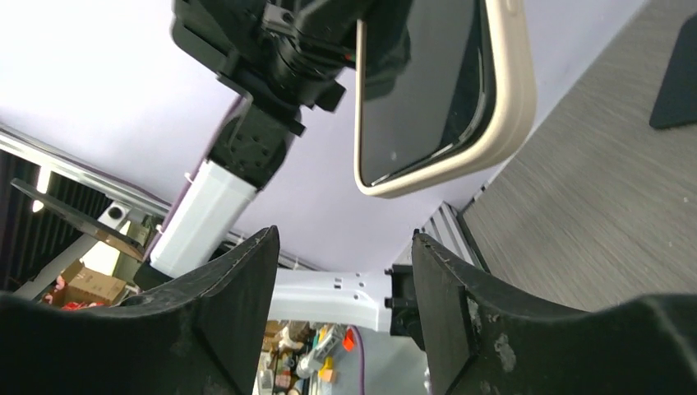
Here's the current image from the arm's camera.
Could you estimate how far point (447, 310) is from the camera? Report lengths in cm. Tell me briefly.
It's about 9.1 centimetres away.
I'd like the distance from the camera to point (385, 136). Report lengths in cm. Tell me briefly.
I'd estimate 12.3 centimetres.
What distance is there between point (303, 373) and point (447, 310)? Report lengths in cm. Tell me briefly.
I get 93.6 centimetres.
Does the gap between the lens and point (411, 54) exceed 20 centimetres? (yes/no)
no
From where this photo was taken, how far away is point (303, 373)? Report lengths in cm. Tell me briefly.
Looks like 91.3 centimetres.
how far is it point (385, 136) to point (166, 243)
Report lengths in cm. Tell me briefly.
approx 33.5 centimetres
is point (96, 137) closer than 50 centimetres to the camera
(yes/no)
no
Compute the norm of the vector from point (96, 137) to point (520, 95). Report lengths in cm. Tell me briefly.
Close to 80.2 centimetres.
